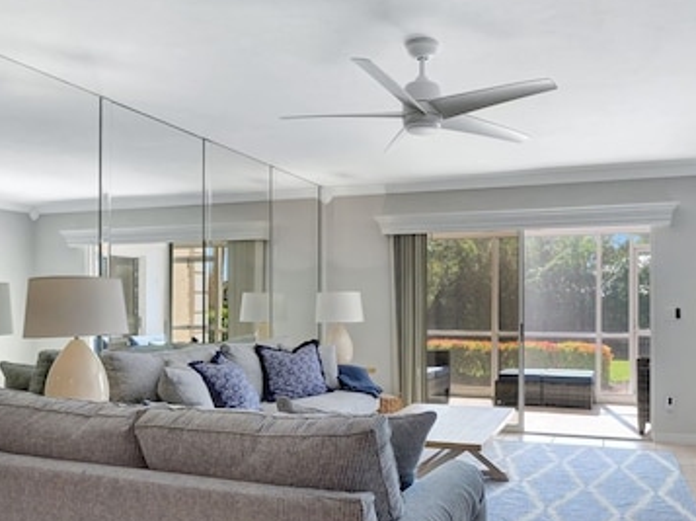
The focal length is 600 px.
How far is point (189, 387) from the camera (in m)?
3.717
